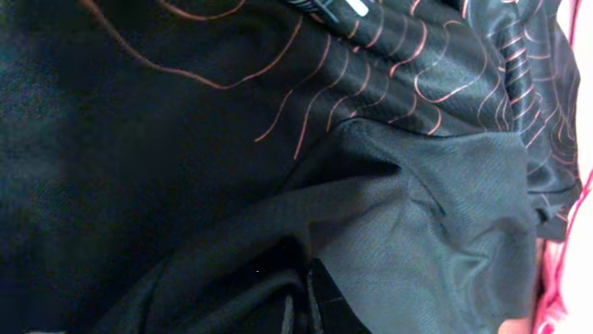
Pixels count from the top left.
depth reading for the spot at <109, 158>: 7 centimetres
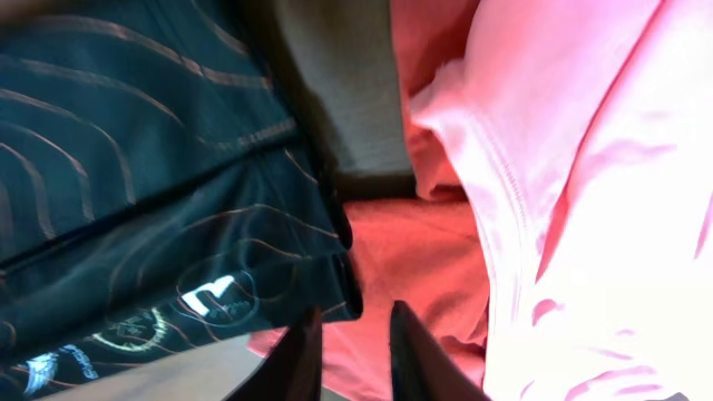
depth reading for the spot at <221, 248>: 16 centimetres
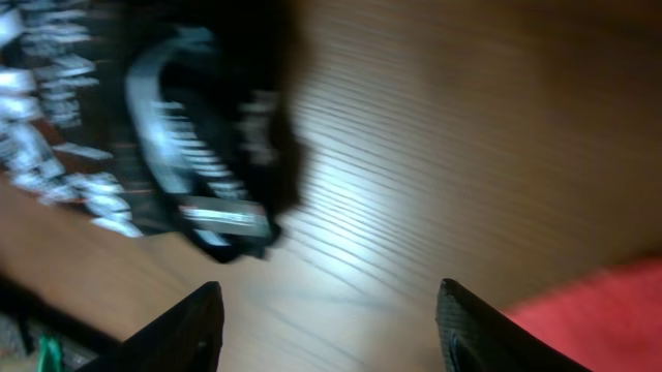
depth reading for the spot at <231, 214>: 20 centimetres
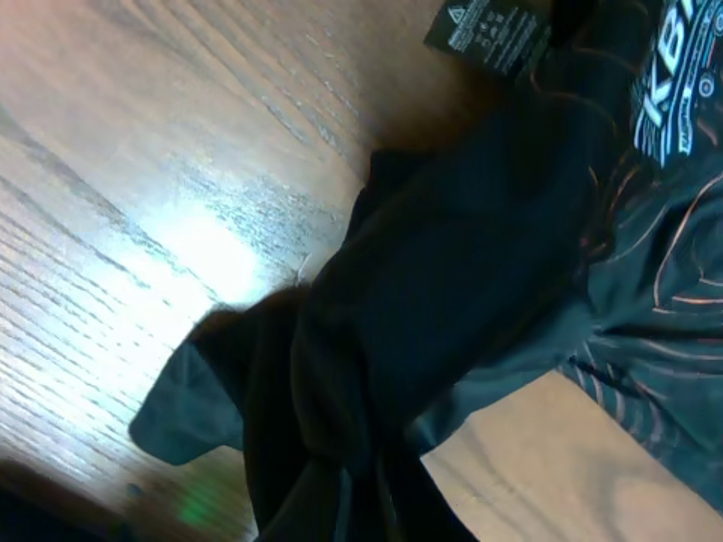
depth reading for the spot at <170, 441>: 22 centimetres
